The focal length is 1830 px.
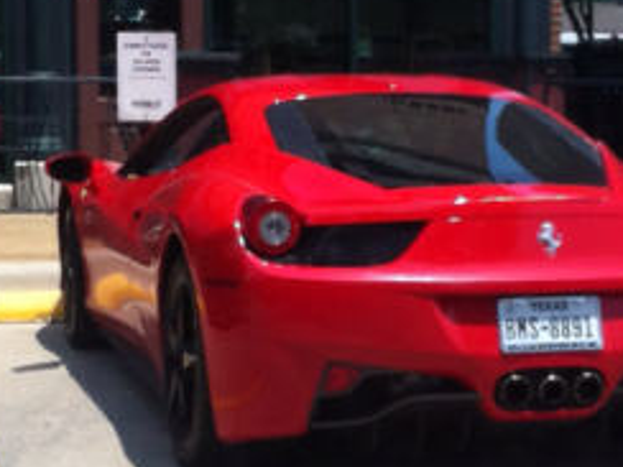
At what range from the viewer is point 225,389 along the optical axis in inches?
238

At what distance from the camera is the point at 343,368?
5.90 metres

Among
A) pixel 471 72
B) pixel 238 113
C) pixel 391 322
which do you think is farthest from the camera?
pixel 471 72

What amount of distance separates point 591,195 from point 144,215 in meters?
1.93

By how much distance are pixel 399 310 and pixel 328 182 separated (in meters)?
0.69

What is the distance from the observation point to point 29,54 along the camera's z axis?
16.3m

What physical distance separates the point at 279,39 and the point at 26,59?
2291mm

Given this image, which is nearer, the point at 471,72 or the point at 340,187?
the point at 340,187

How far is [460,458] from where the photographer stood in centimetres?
674

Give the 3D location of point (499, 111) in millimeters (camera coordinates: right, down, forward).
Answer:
(743, -486, 7232)

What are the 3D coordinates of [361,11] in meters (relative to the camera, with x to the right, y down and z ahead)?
(0.46, -2.06, 17.07)

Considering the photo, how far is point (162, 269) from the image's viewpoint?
22.4 feet

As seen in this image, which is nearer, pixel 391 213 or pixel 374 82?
pixel 391 213

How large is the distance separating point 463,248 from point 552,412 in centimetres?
61

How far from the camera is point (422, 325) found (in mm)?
5826

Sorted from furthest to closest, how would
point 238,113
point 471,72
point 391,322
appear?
point 471,72
point 238,113
point 391,322

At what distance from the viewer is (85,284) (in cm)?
878

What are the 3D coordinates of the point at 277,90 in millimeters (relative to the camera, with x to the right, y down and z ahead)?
(-136, -571, 7351)

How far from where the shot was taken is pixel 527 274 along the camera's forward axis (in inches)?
232

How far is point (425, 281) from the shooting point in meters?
5.82

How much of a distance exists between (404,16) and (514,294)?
11.5 m

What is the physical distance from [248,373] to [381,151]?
115 cm
